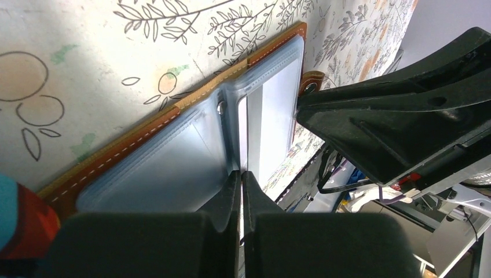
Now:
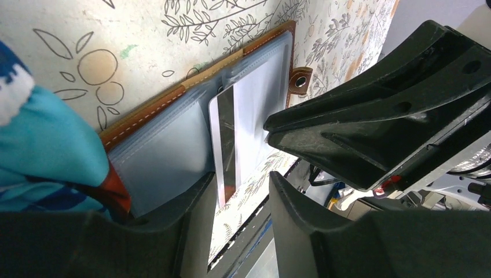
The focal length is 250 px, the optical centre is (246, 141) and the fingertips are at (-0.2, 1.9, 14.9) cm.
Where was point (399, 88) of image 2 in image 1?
[434, 87]
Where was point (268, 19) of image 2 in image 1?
[268, 11]
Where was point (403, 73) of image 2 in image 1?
[440, 74]
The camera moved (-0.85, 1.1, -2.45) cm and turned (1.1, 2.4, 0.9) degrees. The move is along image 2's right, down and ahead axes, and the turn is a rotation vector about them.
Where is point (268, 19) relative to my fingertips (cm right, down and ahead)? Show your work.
Same point in image 1: (268, 11)
Lens distortion: small
Corrected for the turn = (268, 11) rotated by (-1.1, -2.4, -0.9) degrees = (255, 17)
Disparity in x = 255 - 268 = -13 px
Pixels from centre = 255 - 246 = 9 px
Depth = (focal length · move right - pixels from centre · move ahead) / disparity = (250 · (-0.85) - 9 · (-2.45)) / (-13) = (-212.5 - (-22.05)) / (-13) = -190.45 / (-13) = 14.6 cm
Right of the camera = (x - centre x) · depth / focal length = (268 - 246) · 14.6 / 250 = 1.3 cm
Down from the camera = (y - centre y) · depth / focal length = (19 - 141) · 14.6 / 250 = -7.1 cm
From the fingertips = (right, down, depth) - fingertips = (1.3, -7.1, 14.6) - (-0.2, 1.9, 14.9) = (1.5, -9.0, -0.3) cm
Would closing now pinch that exact spot? no
